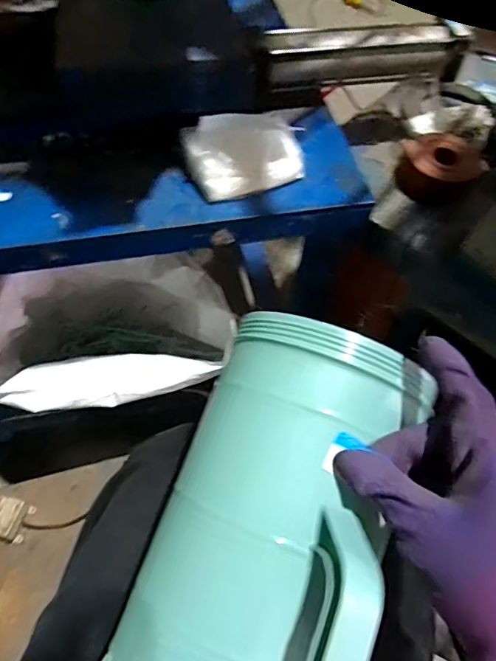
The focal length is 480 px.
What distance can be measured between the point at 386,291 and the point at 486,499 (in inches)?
19.23

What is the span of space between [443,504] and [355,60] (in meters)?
0.551

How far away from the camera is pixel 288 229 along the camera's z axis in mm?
563

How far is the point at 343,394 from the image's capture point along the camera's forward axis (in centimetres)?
32.1

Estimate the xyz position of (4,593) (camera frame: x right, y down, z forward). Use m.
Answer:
(-0.407, 0.439, 0.800)

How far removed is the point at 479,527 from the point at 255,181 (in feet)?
1.370

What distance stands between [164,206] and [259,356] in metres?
0.264

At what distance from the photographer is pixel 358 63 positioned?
60.0cm

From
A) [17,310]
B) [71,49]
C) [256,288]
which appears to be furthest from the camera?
[256,288]

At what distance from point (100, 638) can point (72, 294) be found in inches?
28.30

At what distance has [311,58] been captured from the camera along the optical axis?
22.97 inches

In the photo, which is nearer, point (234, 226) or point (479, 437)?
point (479, 437)

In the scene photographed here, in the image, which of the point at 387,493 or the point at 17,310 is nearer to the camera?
the point at 387,493

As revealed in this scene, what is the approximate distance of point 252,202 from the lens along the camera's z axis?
54.2cm

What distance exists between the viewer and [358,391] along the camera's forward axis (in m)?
0.318

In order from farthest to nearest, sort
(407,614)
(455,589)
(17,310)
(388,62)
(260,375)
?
(17,310) > (388,62) > (407,614) > (260,375) > (455,589)

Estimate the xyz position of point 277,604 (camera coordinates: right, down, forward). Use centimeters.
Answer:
(1.7, 15.7, 27.4)

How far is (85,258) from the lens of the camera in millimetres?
535

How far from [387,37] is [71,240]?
0.459 m

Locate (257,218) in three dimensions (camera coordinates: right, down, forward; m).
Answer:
(0.011, -0.126, 0.542)

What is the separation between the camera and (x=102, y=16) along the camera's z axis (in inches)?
20.26

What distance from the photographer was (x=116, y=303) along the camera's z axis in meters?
1.004
